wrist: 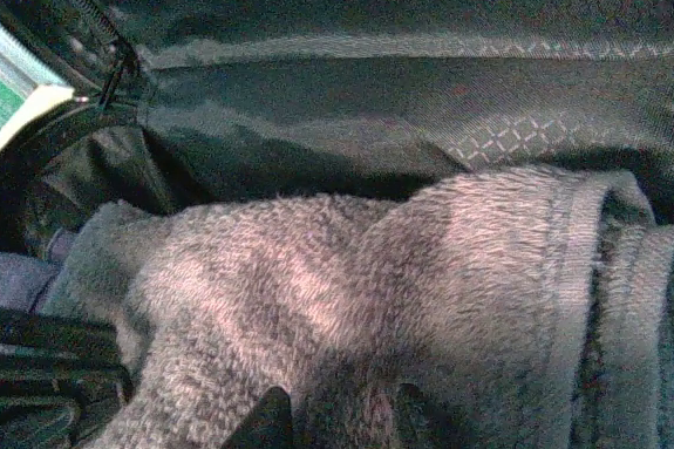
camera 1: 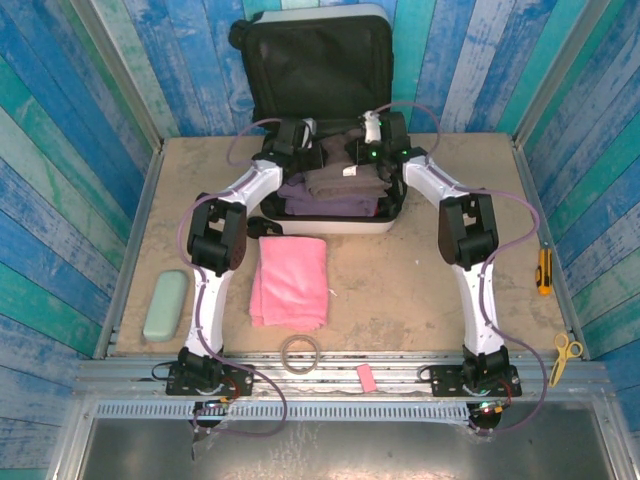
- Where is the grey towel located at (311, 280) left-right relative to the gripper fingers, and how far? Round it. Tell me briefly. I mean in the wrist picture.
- Should be 1 cm left.
